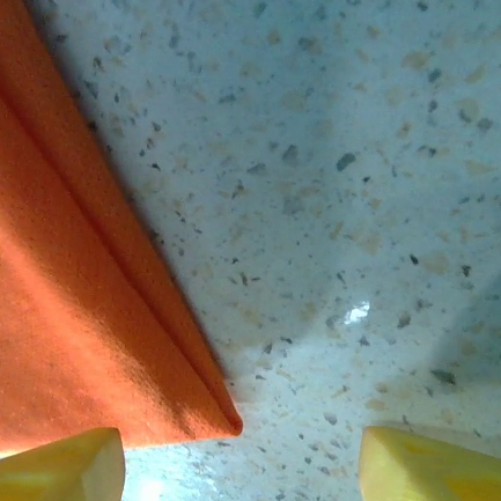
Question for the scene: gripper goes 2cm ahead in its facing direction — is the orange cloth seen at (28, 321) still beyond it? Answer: Yes
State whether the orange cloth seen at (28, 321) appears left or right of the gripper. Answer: left
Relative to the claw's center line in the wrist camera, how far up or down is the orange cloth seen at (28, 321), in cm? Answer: 1.2 up
